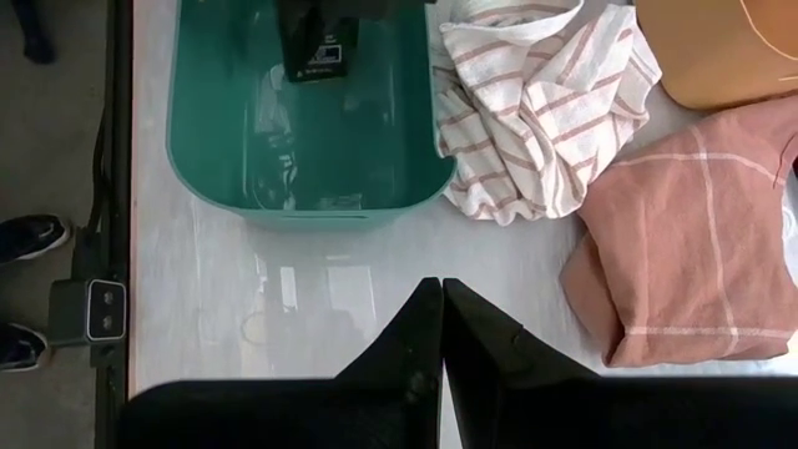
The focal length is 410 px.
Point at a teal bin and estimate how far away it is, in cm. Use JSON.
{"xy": [308, 155], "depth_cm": 38.6}
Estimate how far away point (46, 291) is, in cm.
108.1
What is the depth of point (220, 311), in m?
0.343
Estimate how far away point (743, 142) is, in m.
0.431
